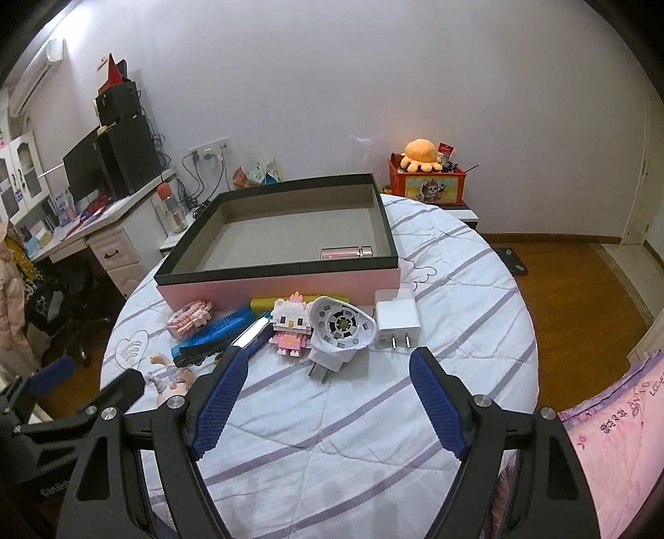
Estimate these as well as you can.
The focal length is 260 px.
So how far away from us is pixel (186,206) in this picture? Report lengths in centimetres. The camera is 126 centimetres from pixel (186,206).
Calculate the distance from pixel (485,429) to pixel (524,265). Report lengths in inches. roughly 66 inches
